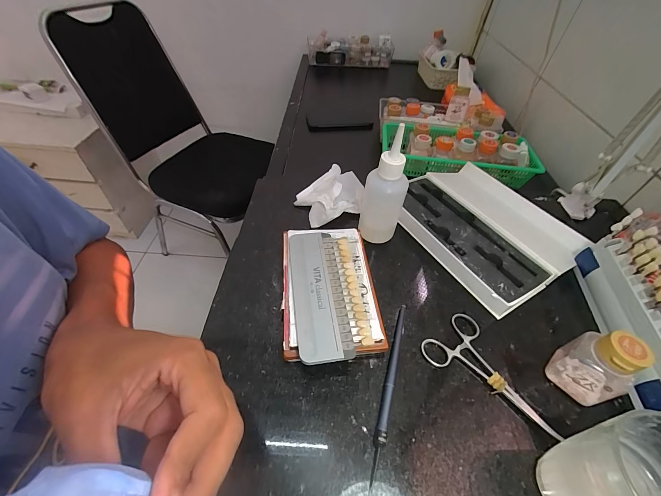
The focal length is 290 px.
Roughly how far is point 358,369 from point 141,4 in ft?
3.946

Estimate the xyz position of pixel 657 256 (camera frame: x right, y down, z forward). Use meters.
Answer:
(0.304, 0.008, 0.269)

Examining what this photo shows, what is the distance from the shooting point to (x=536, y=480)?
21.9 centimetres

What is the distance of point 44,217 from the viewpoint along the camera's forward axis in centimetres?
25.1

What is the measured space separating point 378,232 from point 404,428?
203 mm

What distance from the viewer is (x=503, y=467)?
226 mm

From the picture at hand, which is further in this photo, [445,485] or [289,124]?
[289,124]

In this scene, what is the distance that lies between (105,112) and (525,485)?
4.094 feet

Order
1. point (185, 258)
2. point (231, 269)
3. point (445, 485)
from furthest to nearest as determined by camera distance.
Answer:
point (185, 258), point (231, 269), point (445, 485)

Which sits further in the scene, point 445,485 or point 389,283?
point 389,283

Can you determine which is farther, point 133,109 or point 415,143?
point 133,109

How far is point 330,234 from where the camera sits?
34.5cm

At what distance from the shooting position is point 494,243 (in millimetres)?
352

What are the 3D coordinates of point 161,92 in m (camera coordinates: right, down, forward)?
(-0.591, -0.542, 1.014)

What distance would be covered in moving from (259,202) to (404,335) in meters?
0.261

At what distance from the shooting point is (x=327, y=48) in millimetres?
926

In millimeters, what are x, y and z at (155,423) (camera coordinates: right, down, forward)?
(-106, 106, 176)

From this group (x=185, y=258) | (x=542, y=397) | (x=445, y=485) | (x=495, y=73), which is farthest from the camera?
(x=185, y=258)

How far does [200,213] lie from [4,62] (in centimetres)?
90.3

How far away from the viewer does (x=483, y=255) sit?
0.340 m

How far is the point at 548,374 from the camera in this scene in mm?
271

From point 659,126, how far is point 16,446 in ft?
2.052

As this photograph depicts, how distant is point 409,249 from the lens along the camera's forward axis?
366 millimetres
